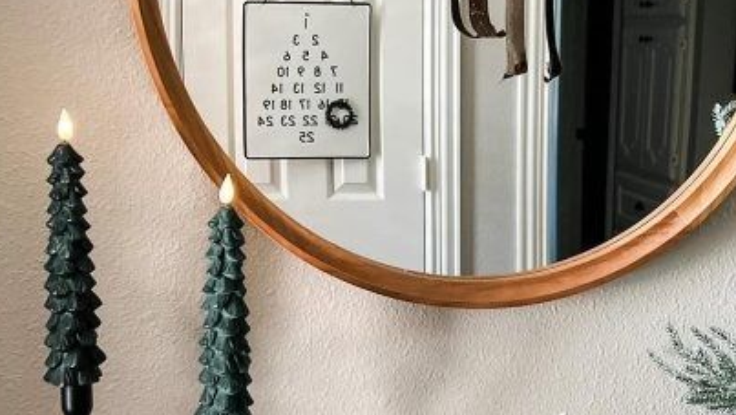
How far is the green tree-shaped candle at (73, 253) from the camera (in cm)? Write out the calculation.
Edges: (63, 119), (77, 388)
True size ≈ 24.2 cm
Size in pixels = √((77 − 63)² + (388 − 119)²) = 269 px
Focal length ≈ 1320 px
Distance from the camera = focal length × true size ÷ size in pixels = 1320 × 24.2 ÷ 269 = 118.8 cm
